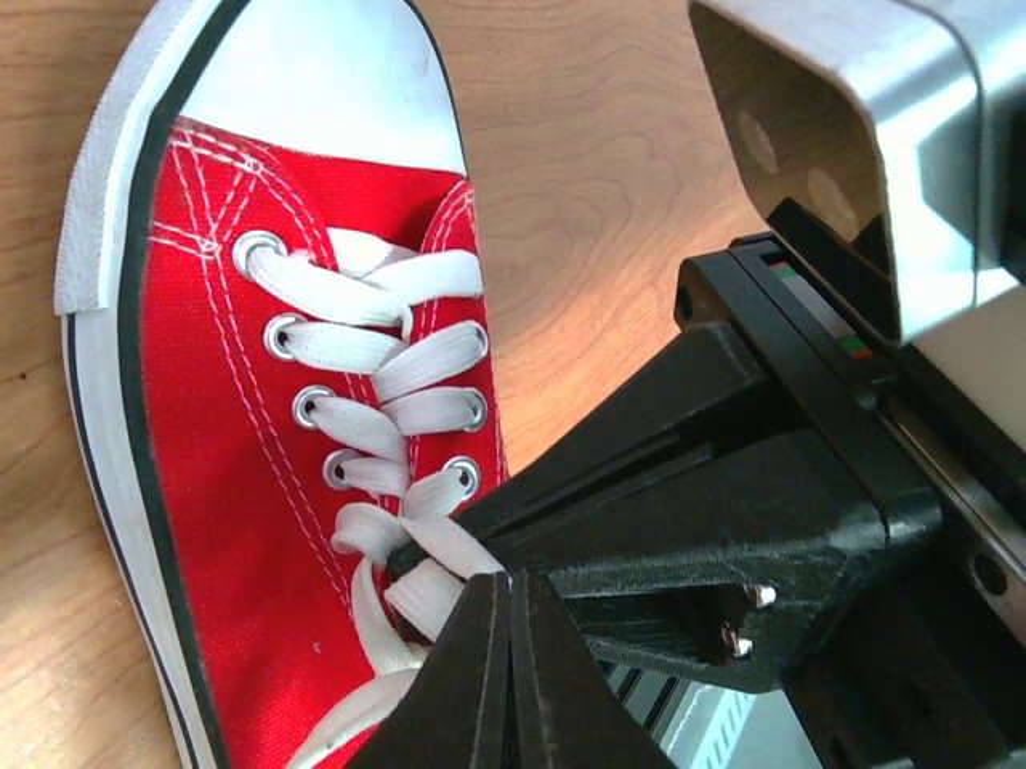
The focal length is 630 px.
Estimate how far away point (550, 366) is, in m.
0.246
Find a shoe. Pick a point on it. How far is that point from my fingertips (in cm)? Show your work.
Where the fingertips would meet: pixel (511, 613), depth ≈ 9.5 cm
Shoe: pixel (268, 300), depth ≈ 12.0 cm
Forward = object depth - fingertip depth = 12.0 - 9.5 = 2.5 cm
Right of the fingertips ≈ -4.7 cm
Down from the fingertips ≈ -5.1 cm
Total distance = sqrt(forward^2 + right^2 + down^2) = sqrt(2.5^2 + (-4.7)^2 + (-5.1)^2) = 7.4 cm
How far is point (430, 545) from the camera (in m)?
0.110
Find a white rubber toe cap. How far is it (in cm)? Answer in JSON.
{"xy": [340, 79], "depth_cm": 12.4}
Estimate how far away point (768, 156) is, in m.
0.089
